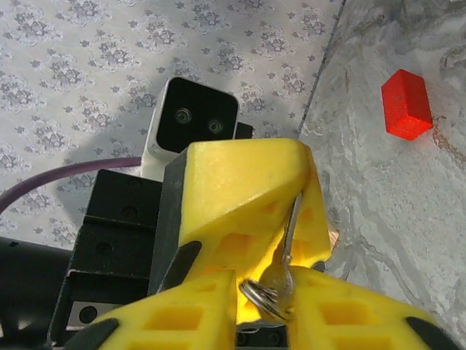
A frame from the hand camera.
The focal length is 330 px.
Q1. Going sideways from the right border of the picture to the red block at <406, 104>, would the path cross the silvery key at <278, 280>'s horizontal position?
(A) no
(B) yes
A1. (A)

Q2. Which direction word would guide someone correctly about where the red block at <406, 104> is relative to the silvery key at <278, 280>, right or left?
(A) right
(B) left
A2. (A)

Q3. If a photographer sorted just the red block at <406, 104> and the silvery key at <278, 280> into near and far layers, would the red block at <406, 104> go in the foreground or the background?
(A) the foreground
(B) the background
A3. (B)

